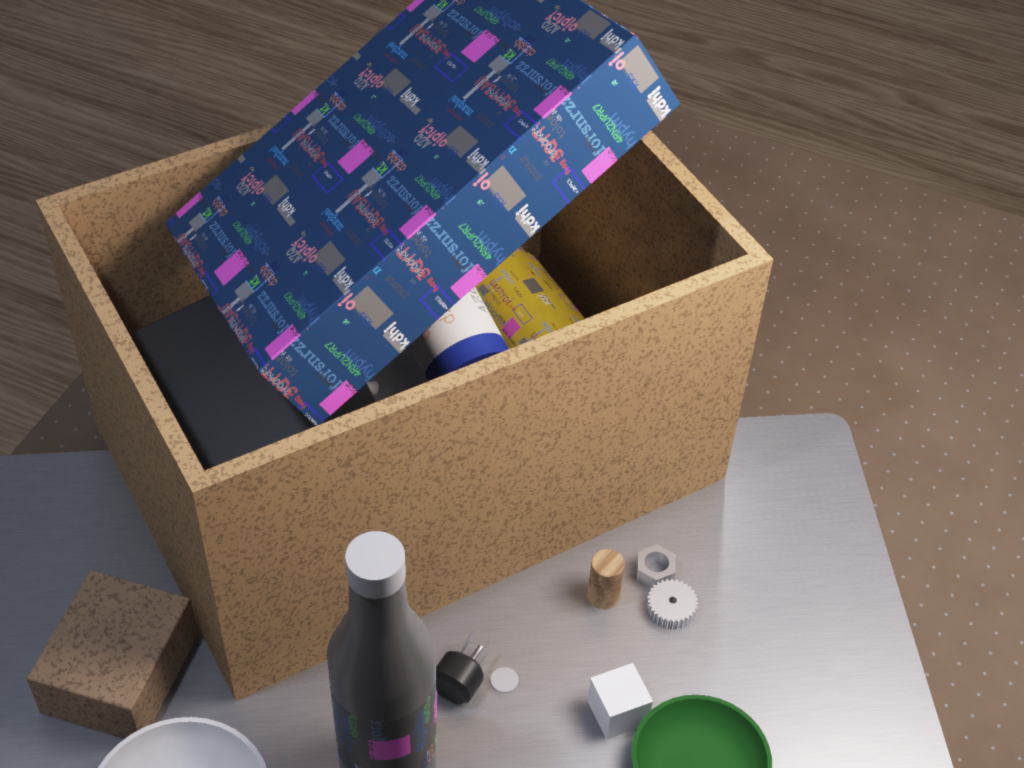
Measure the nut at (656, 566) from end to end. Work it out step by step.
Real span ≈ 2.7 cm
Edge pixels: (636, 566), (675, 566)
Apparent span = 675 - 636 = 39 px
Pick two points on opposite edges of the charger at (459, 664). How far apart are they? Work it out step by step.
Real span ≈ 2.8 cm
Edge pixels: (443, 656), (483, 677)
Apparent span = √((483 - 443)² + (677 - 656)²) = 45 px
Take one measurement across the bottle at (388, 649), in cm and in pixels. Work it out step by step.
Real span ≈ 5.9 cm
Edge pixels: (327, 650), (435, 649)
Apparent span = √((435 - 327)² + (650 - 649)²) = 108 px
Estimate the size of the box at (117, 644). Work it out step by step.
Real span ≈ 9.4 cm
Edge pixels: (77, 723), (148, 586)
Apparent span = √((148 - 77)² + (723 - 586)²) = 154 px
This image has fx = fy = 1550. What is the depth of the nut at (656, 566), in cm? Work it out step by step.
Depth = focal length × real span / apparent span = 1550 × 2.7 / 39 = 107.3 cm
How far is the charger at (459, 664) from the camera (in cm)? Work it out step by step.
Depth = focal length × real span / apparent span = 1550 × 2.8 / 45 = 96.4 cm
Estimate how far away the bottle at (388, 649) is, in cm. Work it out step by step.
Depth = focal length × real span / apparent span = 1550 × 5.9 / 108 = 84.7 cm
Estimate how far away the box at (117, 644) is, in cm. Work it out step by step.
Depth = focal length × real span / apparent span = 1550 × 9.4 / 154 = 94.6 cm
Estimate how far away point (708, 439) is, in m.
1.07
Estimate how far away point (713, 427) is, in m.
1.06
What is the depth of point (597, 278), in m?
1.16
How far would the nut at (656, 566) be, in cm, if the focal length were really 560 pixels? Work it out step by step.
Depth = focal length × real span / apparent span = 560 × 2.7 / 39 = 38.8 cm
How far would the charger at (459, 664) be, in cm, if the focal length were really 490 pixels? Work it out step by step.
Depth = focal length × real span / apparent span = 490 × 2.8 / 45 = 30.5 cm
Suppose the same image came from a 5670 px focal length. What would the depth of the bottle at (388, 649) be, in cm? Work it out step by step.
Depth = focal length × real span / apparent span = 5670 × 5.9 / 108 = 309.8 cm
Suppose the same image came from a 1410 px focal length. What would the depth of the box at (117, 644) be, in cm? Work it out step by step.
Depth = focal length × real span / apparent span = 1410 × 9.4 / 154 = 86.1 cm
